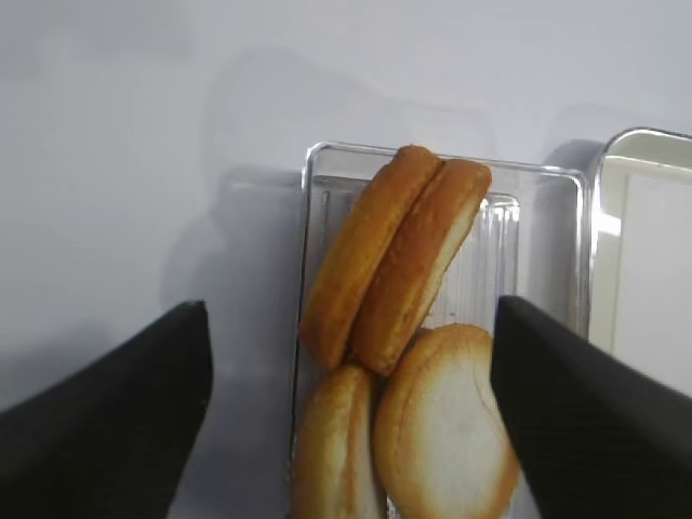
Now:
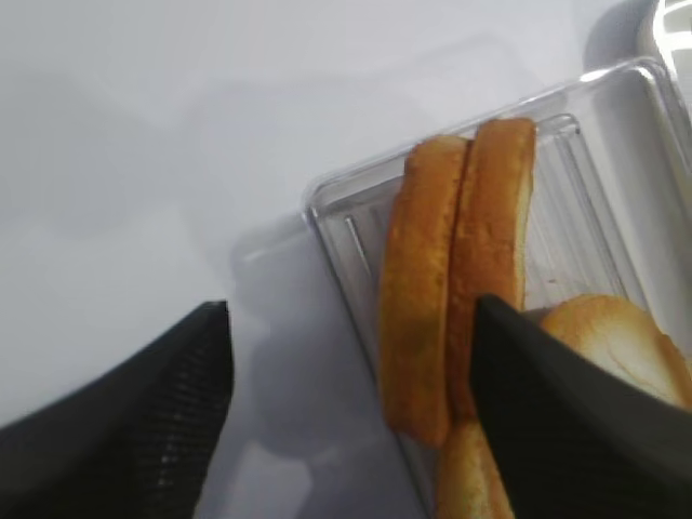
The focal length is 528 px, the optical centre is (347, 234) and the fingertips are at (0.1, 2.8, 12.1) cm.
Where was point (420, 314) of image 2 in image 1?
[367, 245]
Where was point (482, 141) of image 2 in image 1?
[453, 164]
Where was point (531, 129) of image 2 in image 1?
[489, 171]
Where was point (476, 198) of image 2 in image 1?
[435, 194]
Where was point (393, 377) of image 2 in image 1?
[324, 288]
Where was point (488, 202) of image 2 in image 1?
[441, 200]
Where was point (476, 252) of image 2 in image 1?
[420, 226]
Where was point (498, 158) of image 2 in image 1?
[460, 176]
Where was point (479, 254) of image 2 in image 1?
[422, 228]
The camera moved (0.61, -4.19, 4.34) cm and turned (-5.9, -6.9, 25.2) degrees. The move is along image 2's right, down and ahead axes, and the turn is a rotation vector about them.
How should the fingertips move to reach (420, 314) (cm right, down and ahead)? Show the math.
Same point in image 1: (367, 245)
Lens distortion: small
Corrected for the turn = (367, 245) rotated by (5.9, 6.9, -25.2) degrees = (420, 168)
Disparity in y = 168 - 314 = -146 px
Pixels from centre = 168 - 234 = -66 px
Depth = (focal length * move down - pixels from centre * move ahead) / disparity = (528 * (-4.19) - (-66) * 4.34) / (-146) = (-2212.32 - (-286.44)) / (-146) = -1925.88 / (-146) = 13.2 cm
Right of the camera = (x - centre x) * depth / focal length = (420 - 347) * 13.2 / 528 = 1.8 cm
Down from the camera = (y - centre y) * depth / focal length = (314 - 234) * 13.2 / 528 = 2.0 cm
Offset = (right, down, depth) - fingertips = (1.8, 2.0, 13.2) - (0.1, 2.8, 12.1) = (1.7, -0.8, 1.1) cm
Is that point where the fingertips would close? maybe
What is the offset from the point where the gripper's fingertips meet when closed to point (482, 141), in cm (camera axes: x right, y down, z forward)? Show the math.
Same point in image 1: (453, 164)
Lens distortion: small
Corrected for the turn = (453, 164) rotated by (5.9, 6.9, -25.2) degrees = (468, 51)
Disparity in y = 51 - 141 = -90 px
Pixels from centre = 51 - 234 = -183 px
Depth = (focal length * move down - pixels from centre * move ahead) / disparity = (528 * (-4.19) - (-183) * 4.34) / (-90) = (-2212.32 - (-794.22)) / (-90) = -1418.1 / (-90) = 15.8 cm
Right of the camera = (x - centre x) * depth / focal length = (482 - 347) * 15.8 / 528 = 4.0 cm
Down from the camera = (y - centre y) * depth / focal length = (141 - 234) * 15.8 / 528 = -2.8 cm
Offset = (right, down, depth) - fingertips = (4.0, -2.8, 15.8) - (0.1, 2.8, 12.1) = (3.9, -5.6, 3.7) cm
Is that point where the fingertips would close? no
